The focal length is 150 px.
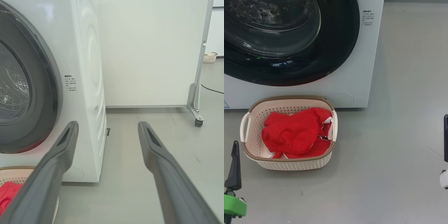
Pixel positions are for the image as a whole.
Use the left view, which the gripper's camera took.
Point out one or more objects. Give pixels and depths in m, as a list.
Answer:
- washing machine [89,93]: 0.456 m
- red clothes [2,199]: 0.446 m

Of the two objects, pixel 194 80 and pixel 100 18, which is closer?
pixel 100 18

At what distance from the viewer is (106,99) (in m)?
1.098

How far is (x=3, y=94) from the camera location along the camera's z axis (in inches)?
18.28

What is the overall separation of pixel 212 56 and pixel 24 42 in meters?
3.042

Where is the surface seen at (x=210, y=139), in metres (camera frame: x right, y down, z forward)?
(0.550, 0.154, 0.872)

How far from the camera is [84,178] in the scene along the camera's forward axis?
1.929ft

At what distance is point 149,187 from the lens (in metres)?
0.609

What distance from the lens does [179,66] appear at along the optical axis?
959 millimetres

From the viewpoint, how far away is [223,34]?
2.827m

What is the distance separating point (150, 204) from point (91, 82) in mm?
484

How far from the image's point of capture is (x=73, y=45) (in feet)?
1.205

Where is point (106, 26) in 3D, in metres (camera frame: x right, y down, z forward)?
(-0.036, -0.471, 0.872)

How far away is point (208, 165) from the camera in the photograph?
700mm

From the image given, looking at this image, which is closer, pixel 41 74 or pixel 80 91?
pixel 41 74

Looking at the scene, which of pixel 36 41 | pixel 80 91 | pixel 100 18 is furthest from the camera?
pixel 100 18

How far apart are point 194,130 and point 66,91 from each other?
0.850 metres

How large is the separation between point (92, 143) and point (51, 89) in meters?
0.225
